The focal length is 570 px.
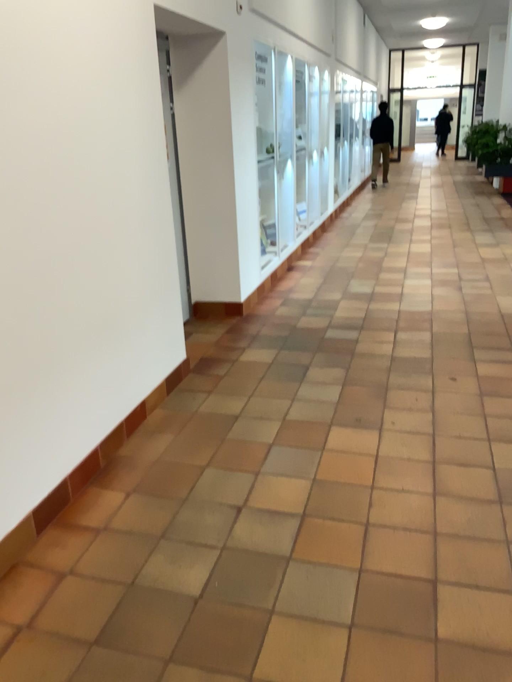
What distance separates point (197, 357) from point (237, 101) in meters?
1.92

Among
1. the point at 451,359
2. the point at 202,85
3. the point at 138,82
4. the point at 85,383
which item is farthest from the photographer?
the point at 202,85

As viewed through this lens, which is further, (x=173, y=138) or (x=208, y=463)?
(x=173, y=138)

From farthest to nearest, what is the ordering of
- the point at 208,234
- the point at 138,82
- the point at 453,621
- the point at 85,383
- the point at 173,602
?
the point at 208,234 > the point at 138,82 > the point at 85,383 > the point at 173,602 > the point at 453,621

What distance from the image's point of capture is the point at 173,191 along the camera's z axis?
3816 millimetres

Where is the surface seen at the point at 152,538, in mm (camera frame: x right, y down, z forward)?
(-395, 786, 2189)

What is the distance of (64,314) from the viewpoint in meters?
2.35

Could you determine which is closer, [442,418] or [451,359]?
[442,418]

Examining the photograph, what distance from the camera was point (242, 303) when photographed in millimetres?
4875

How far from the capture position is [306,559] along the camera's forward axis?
2.05 metres

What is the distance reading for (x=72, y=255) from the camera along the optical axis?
238 centimetres

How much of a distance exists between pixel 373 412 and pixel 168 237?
1.57m

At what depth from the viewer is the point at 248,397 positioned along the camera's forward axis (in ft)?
10.8

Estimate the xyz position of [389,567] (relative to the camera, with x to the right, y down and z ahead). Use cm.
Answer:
(47, 82, 199)

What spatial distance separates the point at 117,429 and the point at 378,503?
1.32m

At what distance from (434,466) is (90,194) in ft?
6.36

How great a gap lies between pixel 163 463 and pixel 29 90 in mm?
1655

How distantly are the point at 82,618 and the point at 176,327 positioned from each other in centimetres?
198

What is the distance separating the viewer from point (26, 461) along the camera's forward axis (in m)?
2.17

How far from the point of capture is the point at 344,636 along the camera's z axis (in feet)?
5.67

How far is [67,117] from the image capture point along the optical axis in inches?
90.0

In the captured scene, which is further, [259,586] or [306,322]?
[306,322]

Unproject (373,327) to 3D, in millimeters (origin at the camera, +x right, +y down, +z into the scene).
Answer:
(889, -44, 4281)
